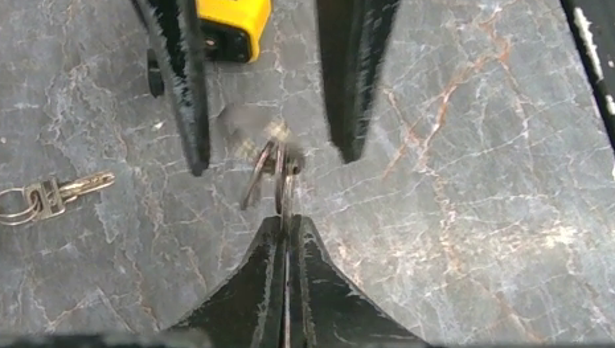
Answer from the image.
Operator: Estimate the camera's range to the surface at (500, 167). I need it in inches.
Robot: Approximately 11.1 inches.
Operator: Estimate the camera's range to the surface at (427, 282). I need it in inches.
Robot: Approximately 10.2 inches.
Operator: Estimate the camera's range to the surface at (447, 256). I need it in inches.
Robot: Approximately 10.4 inches.
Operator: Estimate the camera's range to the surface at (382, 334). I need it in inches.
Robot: Approximately 3.0 inches.
